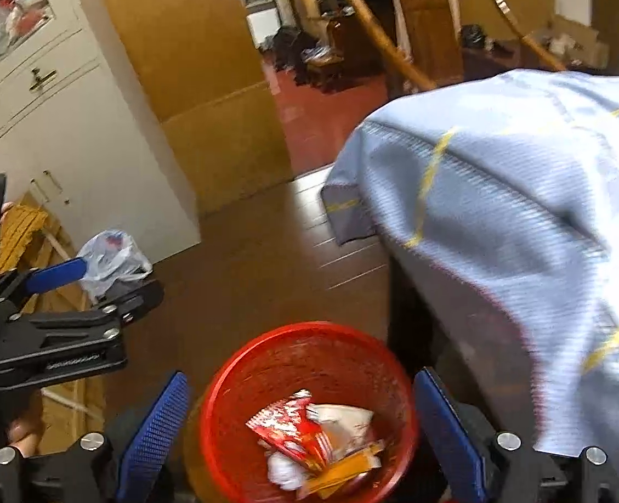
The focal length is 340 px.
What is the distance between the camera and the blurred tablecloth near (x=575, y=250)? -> The blurred tablecloth near (x=575, y=250) sits about 116mm away.
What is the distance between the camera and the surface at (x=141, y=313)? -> The surface at (x=141, y=313) sits about 182mm away.
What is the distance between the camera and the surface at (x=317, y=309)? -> The surface at (x=317, y=309) sits about 1056mm away.
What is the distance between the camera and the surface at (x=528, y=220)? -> The surface at (x=528, y=220) sits about 139mm away.
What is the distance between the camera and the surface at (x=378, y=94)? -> The surface at (x=378, y=94) sits about 2520mm away.
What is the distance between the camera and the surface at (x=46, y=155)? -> The surface at (x=46, y=155) sits about 864mm away.
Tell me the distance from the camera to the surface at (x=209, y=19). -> 1112mm, roughly.
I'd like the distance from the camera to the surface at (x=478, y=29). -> 1380mm or so.
